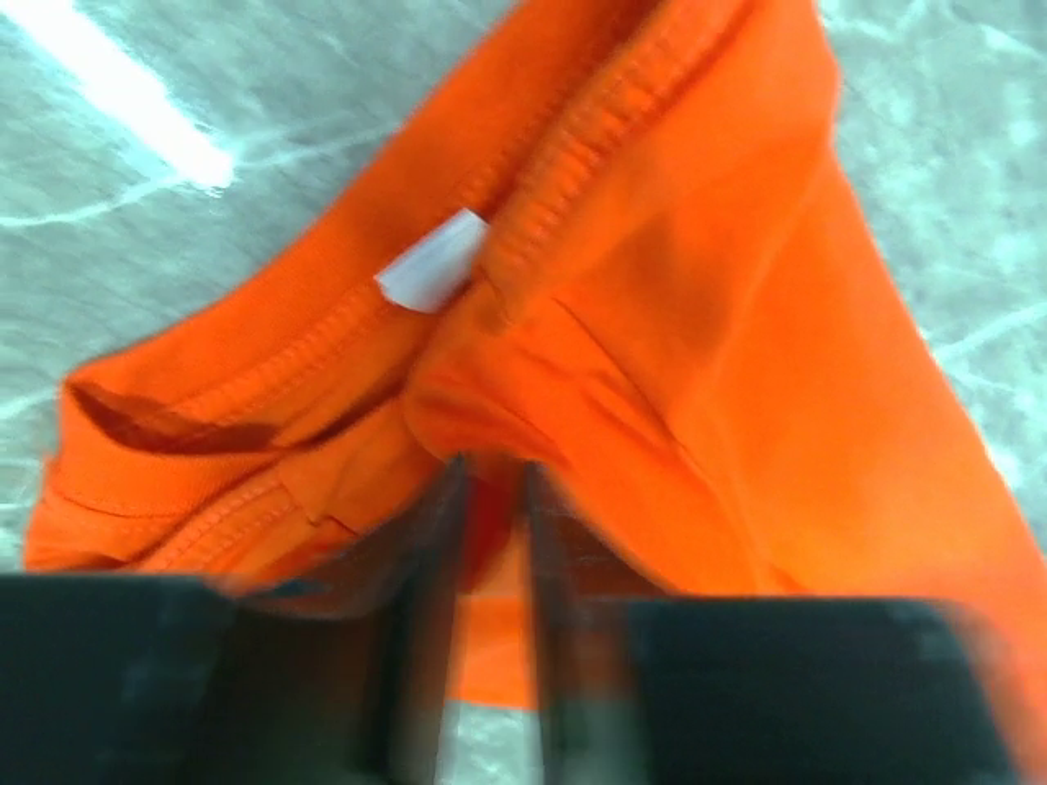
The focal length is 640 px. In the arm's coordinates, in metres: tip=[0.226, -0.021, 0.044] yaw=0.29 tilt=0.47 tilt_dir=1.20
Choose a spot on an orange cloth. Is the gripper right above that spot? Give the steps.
Orange cloth: pixel (681, 331)
Spot straight below the gripper: (478, 432)
Offset right in the picture ≈ 0.050 m
Offset up in the picture ≈ 0.026 m
Picture right, in the arm's axes = (cos(yaw), sin(yaw)) = (cos(0.29), sin(0.29)) = (0.958, 0.286)
Picture up, in the arm's axes = (-sin(yaw), cos(yaw)) = (-0.286, 0.958)
Move = offset right · picture right + offset up · picture up = 0.050 · (0.958, 0.286) + 0.026 · (-0.286, 0.958) = (0.040, 0.039) m
Target = tip + move = (0.226, -0.021) + (0.040, 0.039) = (0.266, 0.018) m
Length of the move = √(0.040² + 0.039²) = 0.056 m
Lined up (within 0.02 m)? 0.056 ≥ 0.02, so no
